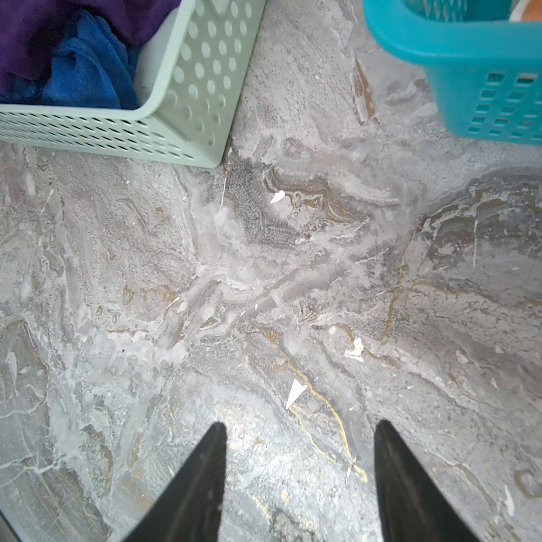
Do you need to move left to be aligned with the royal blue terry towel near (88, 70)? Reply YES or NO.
YES.
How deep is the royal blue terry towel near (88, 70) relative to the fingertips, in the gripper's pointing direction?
About 248 mm.
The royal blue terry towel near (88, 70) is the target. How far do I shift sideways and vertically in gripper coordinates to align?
Left: 181 mm and up: 111 mm.
